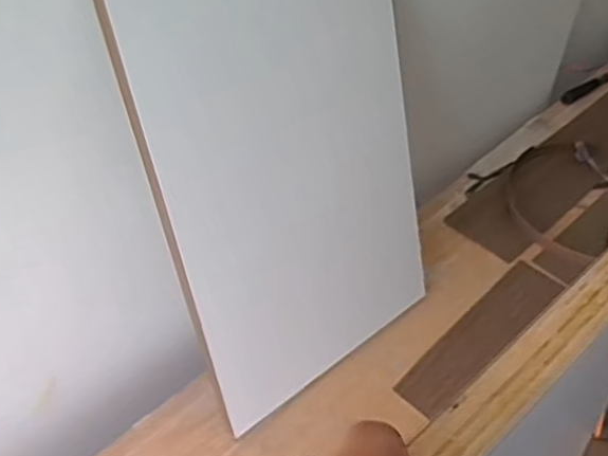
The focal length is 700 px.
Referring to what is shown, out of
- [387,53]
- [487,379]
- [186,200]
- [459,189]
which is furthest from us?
[459,189]

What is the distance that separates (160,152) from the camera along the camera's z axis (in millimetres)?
648

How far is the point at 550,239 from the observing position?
1.05 metres

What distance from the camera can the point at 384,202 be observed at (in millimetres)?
870

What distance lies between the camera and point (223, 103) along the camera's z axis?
0.69 m

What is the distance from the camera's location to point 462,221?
109.5cm

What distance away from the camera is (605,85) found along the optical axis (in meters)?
1.38

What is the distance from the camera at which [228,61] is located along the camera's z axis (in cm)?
67.8

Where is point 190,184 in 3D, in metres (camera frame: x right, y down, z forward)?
(-0.111, -0.043, 0.682)

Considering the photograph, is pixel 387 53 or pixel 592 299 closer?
pixel 592 299

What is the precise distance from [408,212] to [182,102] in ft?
1.21

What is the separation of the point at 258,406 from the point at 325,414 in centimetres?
8.7

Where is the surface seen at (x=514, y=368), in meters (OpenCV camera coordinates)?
(0.081, 0.054, 0.269)

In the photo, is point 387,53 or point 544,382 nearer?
point 544,382

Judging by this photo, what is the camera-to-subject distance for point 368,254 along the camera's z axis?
87.8 cm

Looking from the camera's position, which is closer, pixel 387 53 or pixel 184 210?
pixel 184 210

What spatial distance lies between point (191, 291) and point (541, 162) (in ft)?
2.43

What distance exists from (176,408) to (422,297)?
1.196 feet

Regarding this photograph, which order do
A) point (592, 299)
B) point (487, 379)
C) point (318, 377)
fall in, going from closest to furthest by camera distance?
point (487, 379) < point (592, 299) < point (318, 377)

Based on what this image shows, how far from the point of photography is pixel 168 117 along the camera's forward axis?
0.64 m

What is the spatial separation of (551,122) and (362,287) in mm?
637

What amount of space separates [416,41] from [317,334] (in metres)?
0.73

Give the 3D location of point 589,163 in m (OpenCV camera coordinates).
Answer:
(0.489, -0.111, 1.189)
